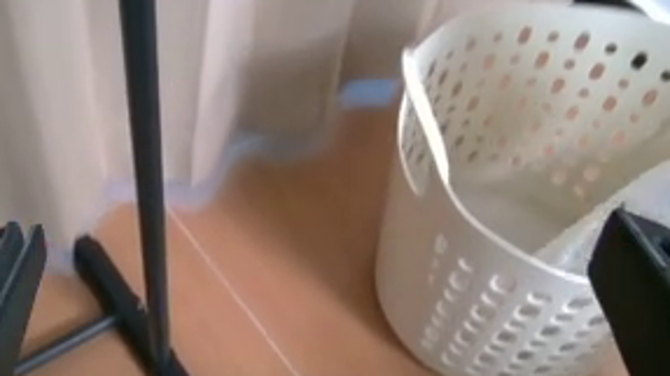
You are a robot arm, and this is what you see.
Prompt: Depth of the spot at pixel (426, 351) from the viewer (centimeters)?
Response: 91.1cm.

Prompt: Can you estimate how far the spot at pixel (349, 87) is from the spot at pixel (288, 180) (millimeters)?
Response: 177mm.

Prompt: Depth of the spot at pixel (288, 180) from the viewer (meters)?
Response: 1.115m.

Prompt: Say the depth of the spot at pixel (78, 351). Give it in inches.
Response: 35.2in.

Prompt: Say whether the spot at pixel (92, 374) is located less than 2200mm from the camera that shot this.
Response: Yes.

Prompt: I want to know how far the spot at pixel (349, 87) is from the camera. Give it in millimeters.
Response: 1181mm.

